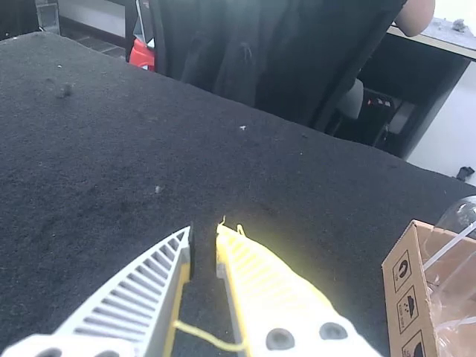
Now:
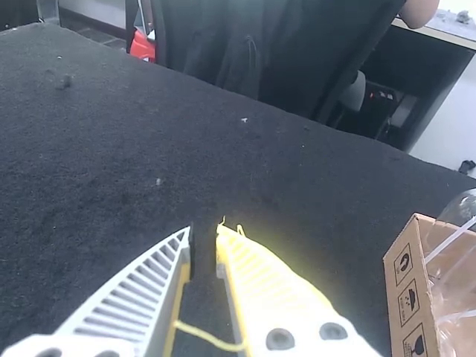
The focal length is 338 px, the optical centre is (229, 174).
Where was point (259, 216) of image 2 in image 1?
[258, 224]
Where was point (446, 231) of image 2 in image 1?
[444, 238]
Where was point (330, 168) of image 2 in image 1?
[328, 175]
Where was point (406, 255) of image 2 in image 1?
[405, 262]
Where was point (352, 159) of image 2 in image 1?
[350, 166]
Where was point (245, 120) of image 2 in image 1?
[243, 127]
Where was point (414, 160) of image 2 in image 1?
[412, 167]
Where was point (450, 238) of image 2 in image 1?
[448, 245]
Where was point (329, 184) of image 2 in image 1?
[327, 191]
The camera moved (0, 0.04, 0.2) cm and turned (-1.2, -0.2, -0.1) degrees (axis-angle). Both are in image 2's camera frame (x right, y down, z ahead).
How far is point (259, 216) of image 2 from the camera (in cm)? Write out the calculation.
Match in image 1: (258, 224)
Lens distortion: small
Without the rotation = (258, 224) rotated by (1.2, 0.2, 0.1) degrees = (259, 217)
Parallax in y = 217 - 216 = 1 px, too small to triangulate
Depth: about 33.4 cm
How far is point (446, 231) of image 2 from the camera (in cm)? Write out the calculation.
Match in image 1: (444, 238)
Lens distortion: small
Without the rotation = (444, 238) rotated by (1.2, 0.2, 0.1) degrees = (445, 231)
Parallax in x = 445 - 446 = -1 px, too small to triangulate
Depth: about 25.2 cm
